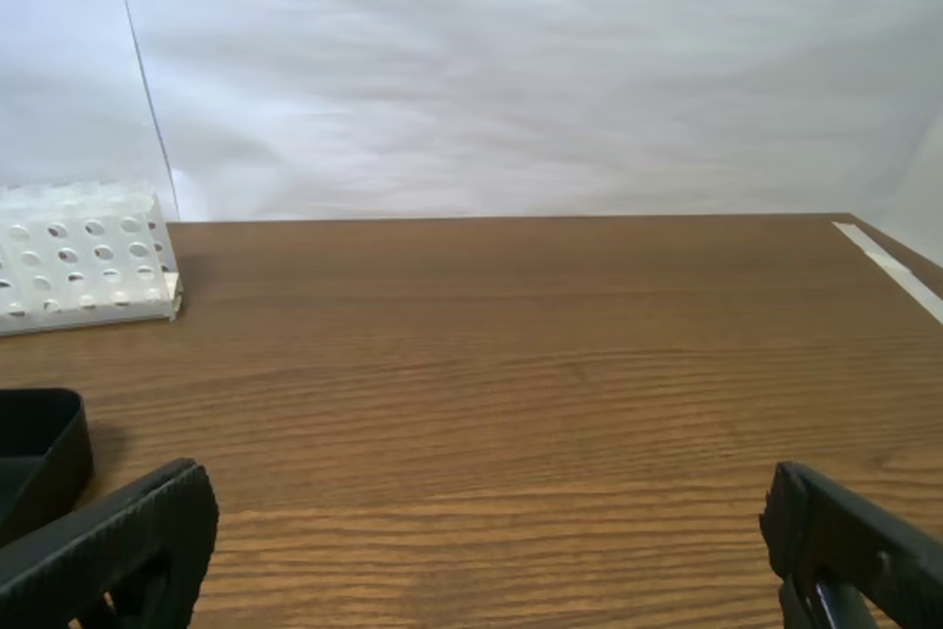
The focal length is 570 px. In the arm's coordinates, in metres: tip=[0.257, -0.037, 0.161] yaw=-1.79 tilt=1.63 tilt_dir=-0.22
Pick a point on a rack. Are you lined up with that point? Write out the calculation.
Rack: at (48, 259)
Where the gripper would land if it went straight down: below the image
Error right in the image ~ -0.322 m
Error up in the image ~ 0.271 m
Image right, in the arm's axes = (cos(yaw), sin(yaw)) = (cos(-1.79), sin(-1.79)) = (-0.217, -0.976)
Image up, in the arm's axes = (-sin(yaw), cos(yaw)) = (0.976, -0.217)
Move = error right * image right + error up * image up = -0.322 * (-0.217, -0.976) + 0.271 * (0.976, -0.217) = (0.334, 0.255) m
Target = tip + move = (0.257, -0.037) + (0.334, 0.255) = (0.591, 0.218) m
Length of the move = sqrt(0.334**2 + 0.255**2) = 0.420 m
Lined up (within 0.02 m)? 0.420 >= 0.02, so no
